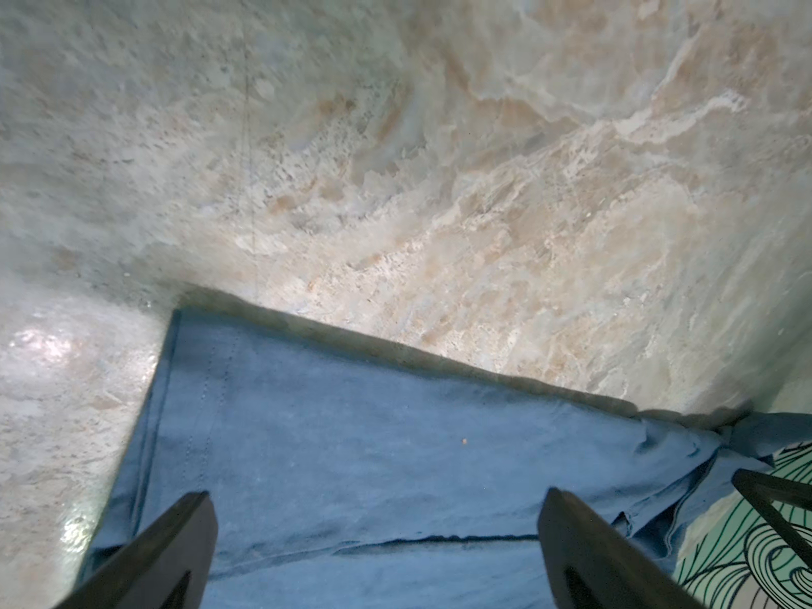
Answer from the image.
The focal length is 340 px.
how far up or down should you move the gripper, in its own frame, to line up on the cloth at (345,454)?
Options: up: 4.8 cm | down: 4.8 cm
down: 4.8 cm
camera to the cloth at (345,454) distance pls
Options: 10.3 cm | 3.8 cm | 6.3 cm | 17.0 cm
17.0 cm
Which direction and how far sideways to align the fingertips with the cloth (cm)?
left: 1.5 cm
